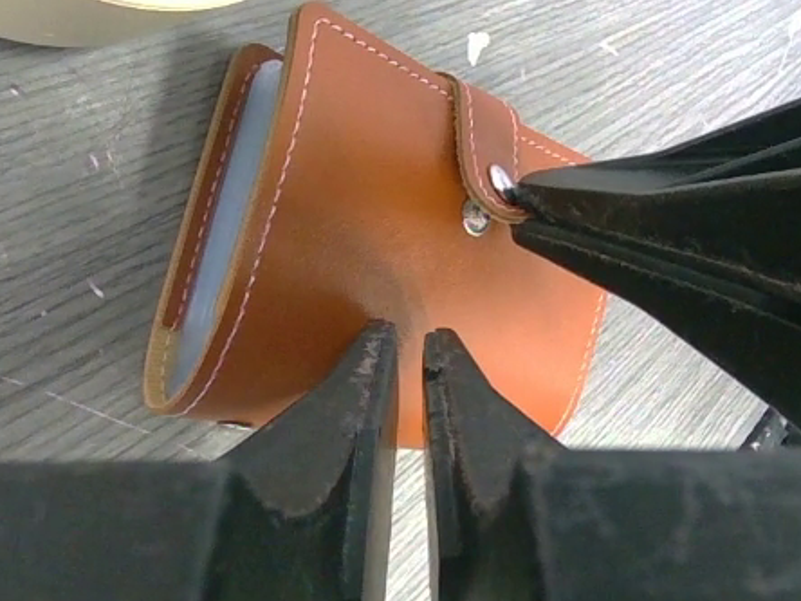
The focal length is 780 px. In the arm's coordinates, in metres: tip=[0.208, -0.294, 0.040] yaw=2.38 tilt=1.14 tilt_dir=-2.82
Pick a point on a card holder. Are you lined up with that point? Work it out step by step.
Card holder: at (331, 246)
Spot straight below the gripper: (405, 339)
Offset right in the picture ~ -0.018 m
Offset up in the picture ~ 0.017 m
Picture right, in the arm's axes = (cos(yaw), sin(yaw)) = (cos(2.38), sin(2.38)) = (-0.724, 0.690)
Picture up, in the arm's axes = (-sin(yaw), cos(yaw)) = (-0.690, -0.724)
Move = offset right * picture right + offset up * picture up = -0.018 * (-0.724, 0.690) + 0.017 * (-0.690, -0.724) = (0.001, -0.025) m
Goal = tip + move = (0.208, -0.294) + (0.001, -0.025) = (0.209, -0.319) m
Distance to move = sqrt(0.001**2 + (-0.025)**2) = 0.025 m
Lined up (within 0.02 m)? 0.025 >= 0.02, so no
